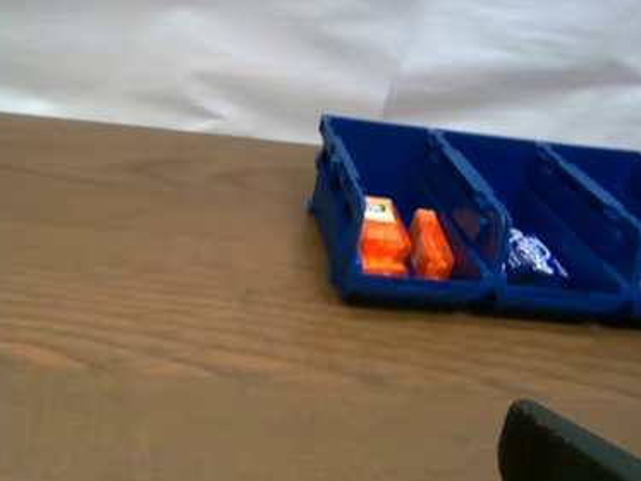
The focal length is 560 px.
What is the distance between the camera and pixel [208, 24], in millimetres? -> About 560 mm from the camera.
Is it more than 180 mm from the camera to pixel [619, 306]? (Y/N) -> Y.
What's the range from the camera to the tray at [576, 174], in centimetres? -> Depth: 48.9 cm.
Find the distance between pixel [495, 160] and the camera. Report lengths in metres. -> 0.531 m.
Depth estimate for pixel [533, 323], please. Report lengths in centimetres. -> 44.5 cm.
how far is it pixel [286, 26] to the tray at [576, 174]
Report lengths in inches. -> It's about 12.0 in.
